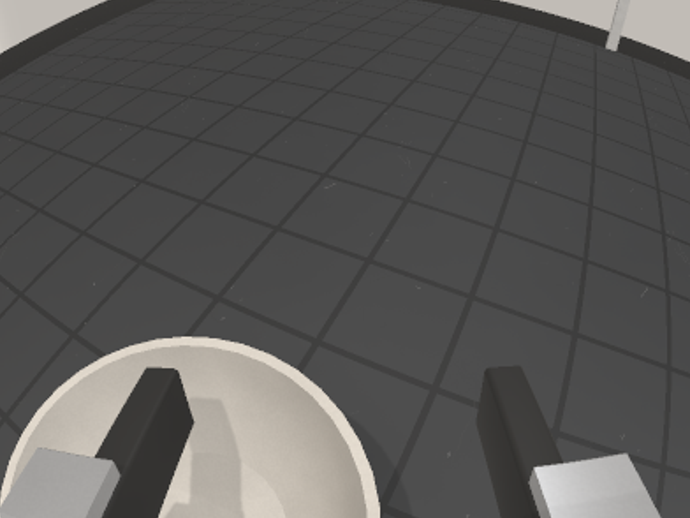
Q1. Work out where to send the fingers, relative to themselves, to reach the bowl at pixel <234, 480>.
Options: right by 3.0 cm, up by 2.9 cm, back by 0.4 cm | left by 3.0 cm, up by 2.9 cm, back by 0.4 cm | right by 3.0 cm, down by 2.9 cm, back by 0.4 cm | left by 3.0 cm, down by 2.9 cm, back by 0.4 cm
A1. left by 3.0 cm, down by 2.9 cm, back by 0.4 cm

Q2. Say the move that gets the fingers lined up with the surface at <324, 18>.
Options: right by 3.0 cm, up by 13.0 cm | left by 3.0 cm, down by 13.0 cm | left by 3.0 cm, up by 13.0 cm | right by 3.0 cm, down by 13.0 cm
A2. left by 3.0 cm, up by 13.0 cm

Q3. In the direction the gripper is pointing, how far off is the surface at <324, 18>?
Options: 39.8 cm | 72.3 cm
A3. 39.8 cm

